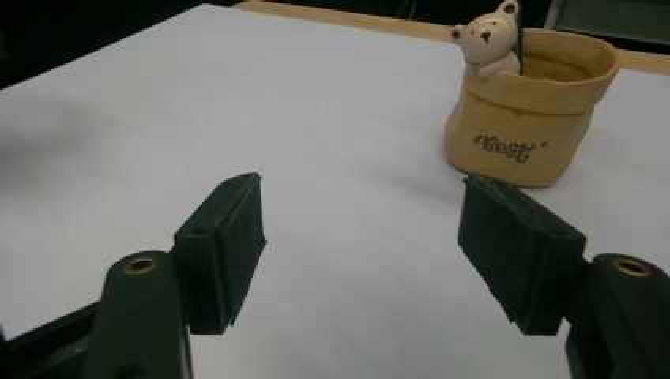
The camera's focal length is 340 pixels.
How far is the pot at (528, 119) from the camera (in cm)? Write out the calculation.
Actual span ≈ 7.7 cm
Edge pixels: (463, 74), (587, 131)
Apparent span = sqrt((587 - 463)^2 + (131 - 74)^2) = 136 px
Depth = focal length * actual span / apparent span = 340 * 7.7 / 136 = 19.2 cm
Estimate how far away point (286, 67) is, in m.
0.39
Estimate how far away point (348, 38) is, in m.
0.43
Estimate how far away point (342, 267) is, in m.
0.20
